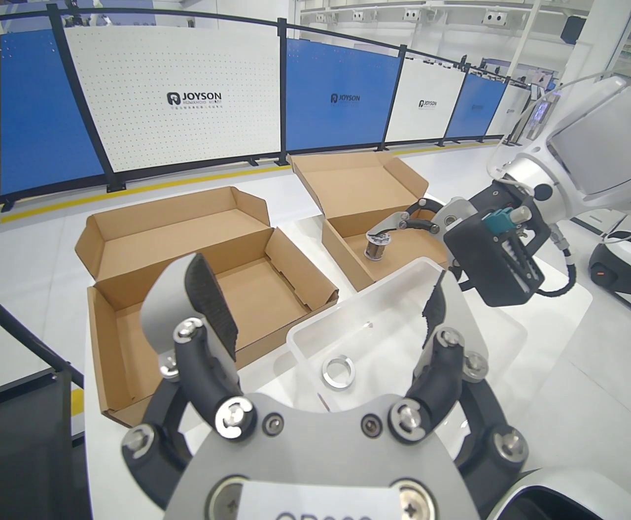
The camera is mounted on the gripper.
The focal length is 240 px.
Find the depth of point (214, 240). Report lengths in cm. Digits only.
51.8

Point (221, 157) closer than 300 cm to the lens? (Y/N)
Y

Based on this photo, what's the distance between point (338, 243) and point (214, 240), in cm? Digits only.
27.3

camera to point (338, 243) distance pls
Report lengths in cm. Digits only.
50.1

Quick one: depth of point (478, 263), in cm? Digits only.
16.8

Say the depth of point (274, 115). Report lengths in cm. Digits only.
197.9

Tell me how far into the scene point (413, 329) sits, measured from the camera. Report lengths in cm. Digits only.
42.8

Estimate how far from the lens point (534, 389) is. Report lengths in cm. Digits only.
35.5

